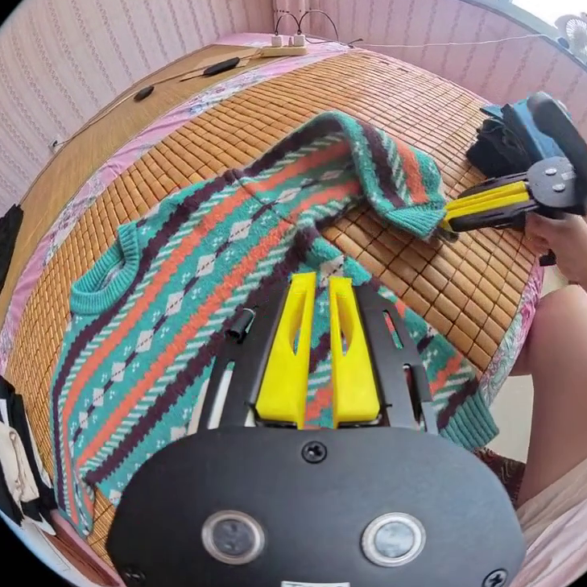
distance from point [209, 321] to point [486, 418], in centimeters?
39.6
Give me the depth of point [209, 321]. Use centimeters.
30.2
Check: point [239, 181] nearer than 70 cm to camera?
Yes.
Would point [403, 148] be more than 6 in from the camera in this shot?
Yes.
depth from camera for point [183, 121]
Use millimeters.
515
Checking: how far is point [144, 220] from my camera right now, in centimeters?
35.7
